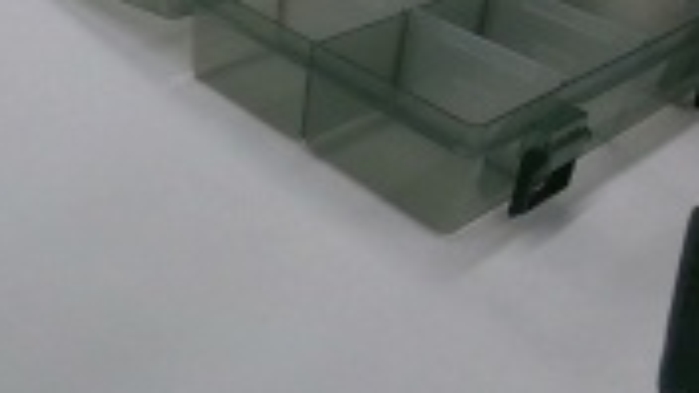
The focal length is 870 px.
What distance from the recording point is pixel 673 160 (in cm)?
33.3

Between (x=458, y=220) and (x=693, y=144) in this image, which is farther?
(x=693, y=144)

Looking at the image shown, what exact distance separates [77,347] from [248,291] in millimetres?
51

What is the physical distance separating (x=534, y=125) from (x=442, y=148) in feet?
0.105

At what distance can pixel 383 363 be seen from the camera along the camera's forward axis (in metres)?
0.231

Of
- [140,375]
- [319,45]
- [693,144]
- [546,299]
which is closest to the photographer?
[140,375]

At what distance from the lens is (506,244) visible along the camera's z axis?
27.9 cm

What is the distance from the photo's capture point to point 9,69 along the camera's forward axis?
1.053ft

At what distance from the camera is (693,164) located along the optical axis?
332 mm

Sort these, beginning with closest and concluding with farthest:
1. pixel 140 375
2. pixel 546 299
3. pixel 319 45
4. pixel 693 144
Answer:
1. pixel 140 375
2. pixel 546 299
3. pixel 319 45
4. pixel 693 144

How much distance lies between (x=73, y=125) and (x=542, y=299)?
166mm

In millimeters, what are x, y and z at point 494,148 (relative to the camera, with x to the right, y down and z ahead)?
(40, -14, 258)

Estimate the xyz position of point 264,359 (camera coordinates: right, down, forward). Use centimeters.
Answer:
(-2.3, 4.2, 22.4)

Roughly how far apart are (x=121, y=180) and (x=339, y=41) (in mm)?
86

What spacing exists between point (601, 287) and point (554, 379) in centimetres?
4.4

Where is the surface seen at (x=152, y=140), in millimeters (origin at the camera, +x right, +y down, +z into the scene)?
(-69, -19, 295)

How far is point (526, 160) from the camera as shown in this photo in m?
0.274

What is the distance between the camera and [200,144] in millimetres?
298

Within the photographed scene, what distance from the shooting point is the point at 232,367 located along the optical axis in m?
0.220

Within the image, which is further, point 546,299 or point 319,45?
point 319,45

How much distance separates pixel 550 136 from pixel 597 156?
59 millimetres

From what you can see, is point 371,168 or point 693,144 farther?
point 693,144

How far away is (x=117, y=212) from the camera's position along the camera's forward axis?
0.262m
